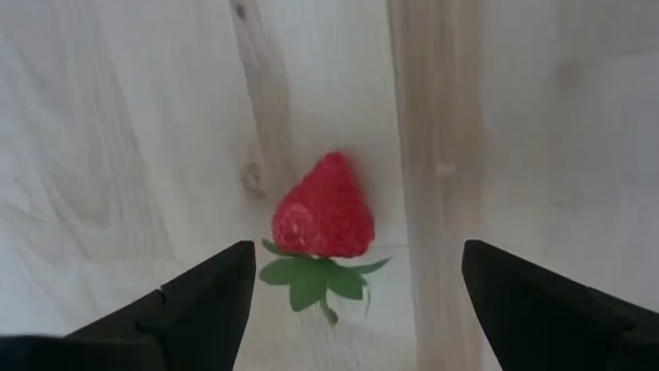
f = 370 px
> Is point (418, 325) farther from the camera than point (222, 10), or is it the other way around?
Point (418, 325) lies farther out.
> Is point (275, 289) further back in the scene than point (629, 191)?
Yes
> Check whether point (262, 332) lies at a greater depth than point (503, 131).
Yes
